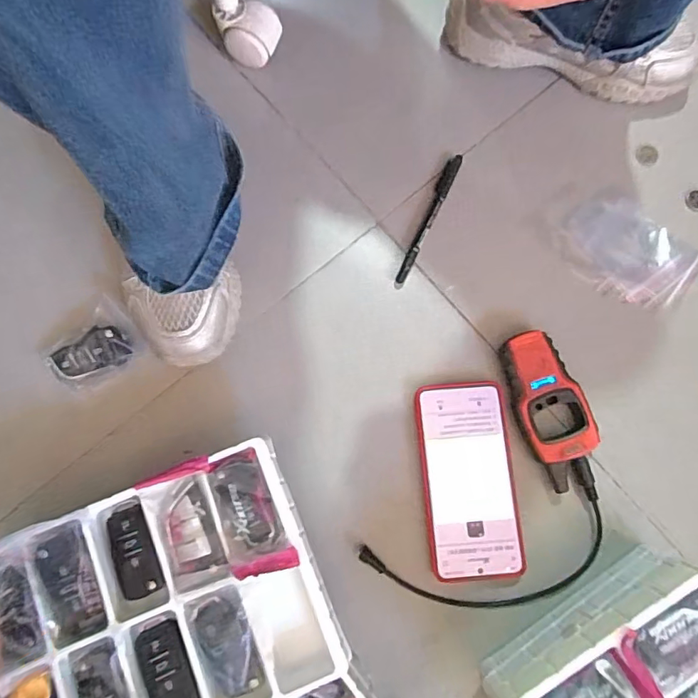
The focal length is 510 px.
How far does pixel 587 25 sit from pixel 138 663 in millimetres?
596

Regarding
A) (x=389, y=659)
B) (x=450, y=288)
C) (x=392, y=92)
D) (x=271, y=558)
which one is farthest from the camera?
(x=392, y=92)

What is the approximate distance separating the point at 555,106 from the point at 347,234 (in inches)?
9.88

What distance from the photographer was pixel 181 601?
36.0 cm

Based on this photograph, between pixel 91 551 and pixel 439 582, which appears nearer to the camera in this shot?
pixel 91 551

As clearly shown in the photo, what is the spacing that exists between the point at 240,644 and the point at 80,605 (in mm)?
120

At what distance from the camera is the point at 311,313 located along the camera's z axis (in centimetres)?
48.2

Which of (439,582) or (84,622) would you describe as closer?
(84,622)

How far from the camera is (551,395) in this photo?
43.7cm

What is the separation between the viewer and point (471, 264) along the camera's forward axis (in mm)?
481

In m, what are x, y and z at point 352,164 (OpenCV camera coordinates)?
(0.003, -0.183, 0.508)

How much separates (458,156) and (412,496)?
325mm

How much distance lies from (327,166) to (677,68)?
337 mm

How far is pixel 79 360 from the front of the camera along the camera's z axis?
44.7 cm

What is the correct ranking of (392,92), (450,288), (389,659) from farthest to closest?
(392,92) → (450,288) → (389,659)

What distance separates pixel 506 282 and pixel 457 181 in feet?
0.360

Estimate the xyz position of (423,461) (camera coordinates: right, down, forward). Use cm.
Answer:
(6.4, 9.7, 43.7)

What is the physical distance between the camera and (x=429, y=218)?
48.3 centimetres

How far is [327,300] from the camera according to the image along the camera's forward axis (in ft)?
1.587

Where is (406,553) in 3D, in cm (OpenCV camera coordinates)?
(4.8, 17.0, 42.4)

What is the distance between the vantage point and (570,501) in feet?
1.428

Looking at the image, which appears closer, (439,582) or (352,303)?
(439,582)

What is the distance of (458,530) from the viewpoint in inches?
16.65
